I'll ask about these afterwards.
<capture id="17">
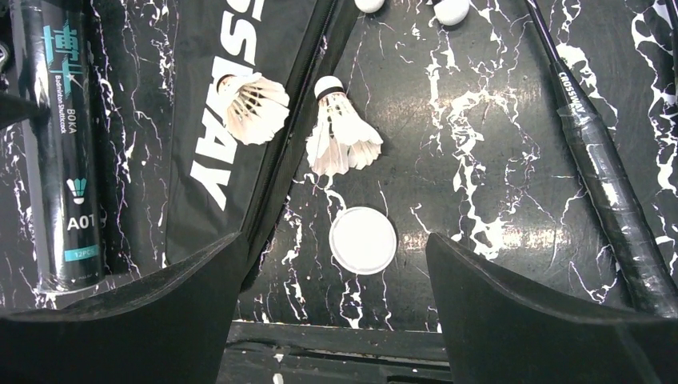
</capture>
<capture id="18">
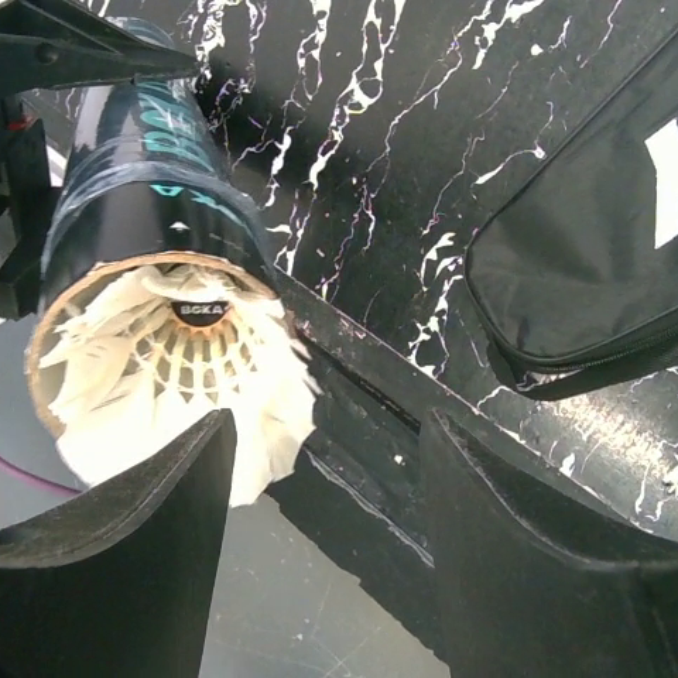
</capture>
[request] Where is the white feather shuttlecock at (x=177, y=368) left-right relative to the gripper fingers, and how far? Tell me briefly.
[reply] Estimate: 3.9 cm to the left.
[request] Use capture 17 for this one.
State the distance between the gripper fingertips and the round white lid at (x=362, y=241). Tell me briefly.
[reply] It's 19.1 cm.
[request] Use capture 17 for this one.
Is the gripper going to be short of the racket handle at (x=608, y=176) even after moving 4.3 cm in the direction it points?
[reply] Yes
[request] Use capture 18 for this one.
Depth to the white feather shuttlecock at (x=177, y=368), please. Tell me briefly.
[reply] The camera is 16.0 cm from the white feather shuttlecock at (x=177, y=368).
